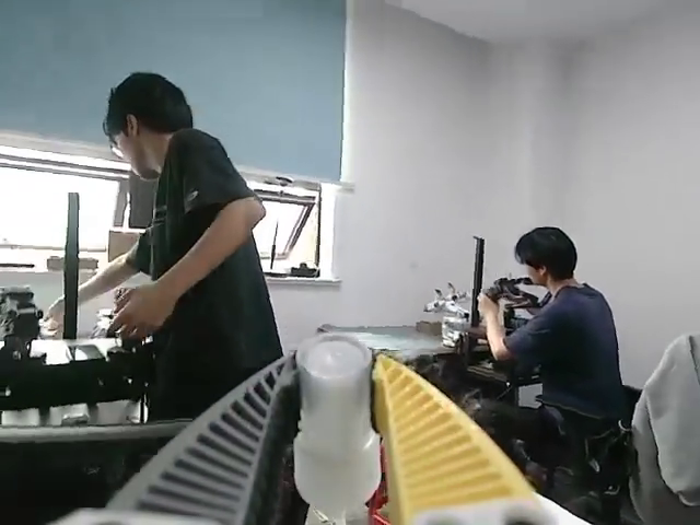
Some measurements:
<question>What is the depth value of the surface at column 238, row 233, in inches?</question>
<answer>38.3 in</answer>
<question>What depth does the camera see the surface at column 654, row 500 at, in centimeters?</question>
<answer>157.1 cm</answer>
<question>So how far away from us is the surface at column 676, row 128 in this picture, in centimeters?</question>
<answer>266.0 cm</answer>
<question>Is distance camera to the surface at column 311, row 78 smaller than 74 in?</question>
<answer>No</answer>
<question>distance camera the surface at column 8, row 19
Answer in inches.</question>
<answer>73.9 in</answer>
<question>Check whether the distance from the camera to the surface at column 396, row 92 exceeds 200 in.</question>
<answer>No</answer>
